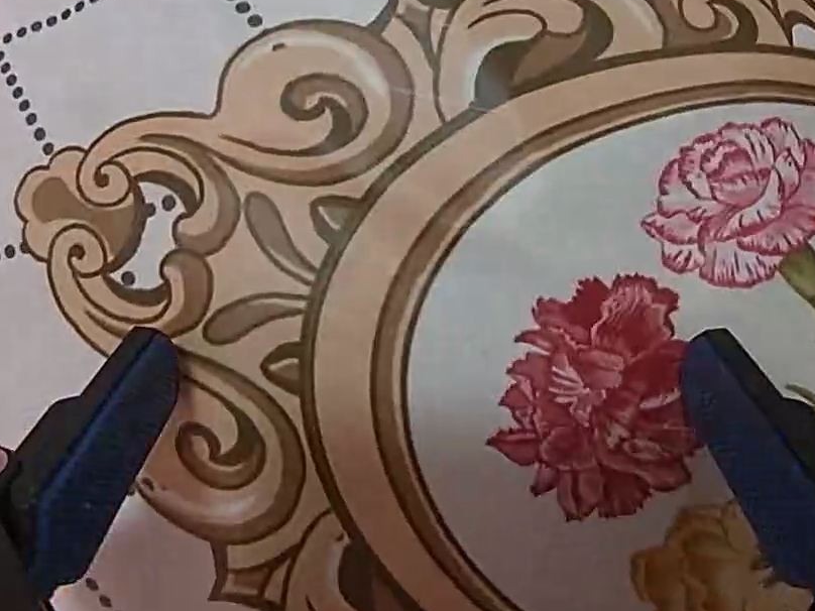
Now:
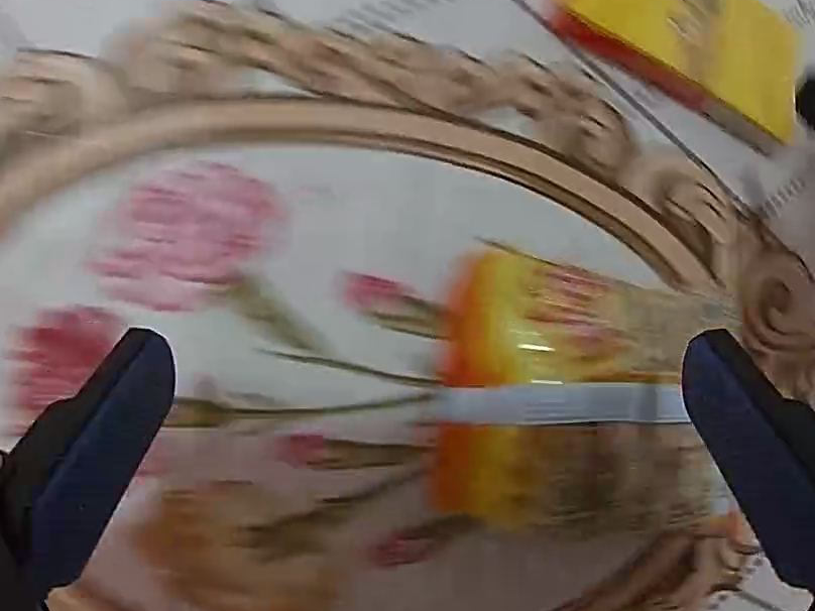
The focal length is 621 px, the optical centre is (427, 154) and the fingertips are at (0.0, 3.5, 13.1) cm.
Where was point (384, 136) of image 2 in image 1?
out of view
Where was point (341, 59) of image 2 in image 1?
out of view
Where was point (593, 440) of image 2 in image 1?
out of view
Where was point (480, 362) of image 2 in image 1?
out of view
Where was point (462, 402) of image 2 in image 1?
out of view
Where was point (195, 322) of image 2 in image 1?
[758, 302]
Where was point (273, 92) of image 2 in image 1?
out of view
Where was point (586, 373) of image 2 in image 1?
out of view
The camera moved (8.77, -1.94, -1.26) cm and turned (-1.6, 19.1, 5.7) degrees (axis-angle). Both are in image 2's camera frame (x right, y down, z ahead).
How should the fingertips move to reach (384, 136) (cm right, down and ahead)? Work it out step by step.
In image 1: out of view, so can't triangulate
Depth ≈ 17.1 cm
Right of the camera = (x − centre x) × depth / focal length = (384 − 427) × 17.1 / 621 = -1.2 cm
Down from the camera = (y − centre y) × depth / focal length = (136 − 154) × 17.1 / 621 = -0.5 cm
Offset = (right, down, depth) − fingertips = (-1.2, -0.5, 17.1) − (0.0, 3.5, 13.1) = (-1.2, -4.0, 4.0) cm
Would the fingertips close on that exact spot? no
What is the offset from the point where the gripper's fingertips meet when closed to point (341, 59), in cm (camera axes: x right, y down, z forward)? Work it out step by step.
In image 1: out of view, so can't triangulate
Depth ≈ 17.4 cm
Right of the camera = (x − centre x) × depth / focal length = (341 − 427) × 17.4 / 621 = -2.4 cm
Down from the camera = (y − centre y) × depth / focal length = (59 − 154) × 17.4 / 621 = -2.7 cm
Offset = (right, down, depth) − fingertips = (-2.4, -2.7, 17.4) − (0.0, 3.5, 13.1) = (-2.4, -6.2, 4.3) cm
Would the fingertips close on that exact spot? no
